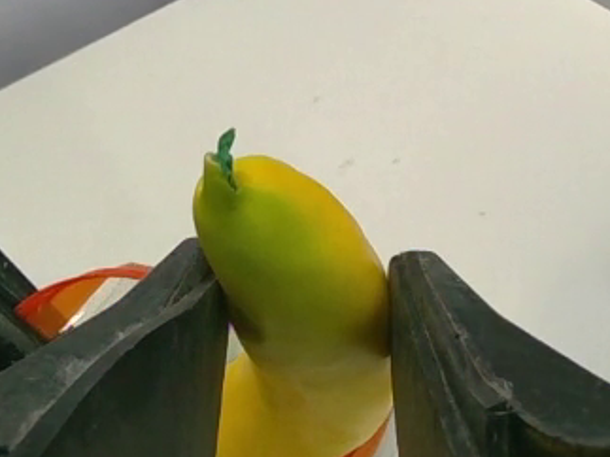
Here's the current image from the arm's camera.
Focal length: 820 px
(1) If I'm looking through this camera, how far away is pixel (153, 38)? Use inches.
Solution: 27.6
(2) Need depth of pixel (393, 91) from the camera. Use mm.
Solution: 623
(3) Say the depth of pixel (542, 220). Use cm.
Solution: 53.1
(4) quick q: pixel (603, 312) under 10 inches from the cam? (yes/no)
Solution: no
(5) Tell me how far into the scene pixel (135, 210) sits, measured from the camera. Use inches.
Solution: 22.9
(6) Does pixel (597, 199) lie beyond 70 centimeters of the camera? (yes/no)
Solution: no
